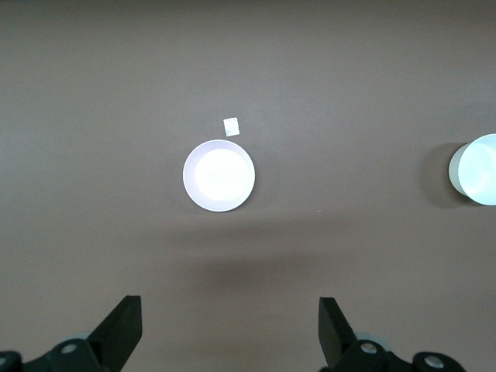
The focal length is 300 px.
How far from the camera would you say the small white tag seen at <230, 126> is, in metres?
About 0.536 metres.
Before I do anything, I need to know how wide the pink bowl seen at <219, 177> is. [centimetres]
12.6 centimetres
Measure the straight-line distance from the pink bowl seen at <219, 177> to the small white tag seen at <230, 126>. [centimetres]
9.2 centimetres
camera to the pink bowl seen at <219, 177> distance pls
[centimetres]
Estimated at 54.3 centimetres.
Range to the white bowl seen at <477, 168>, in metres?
That's 0.527 metres.
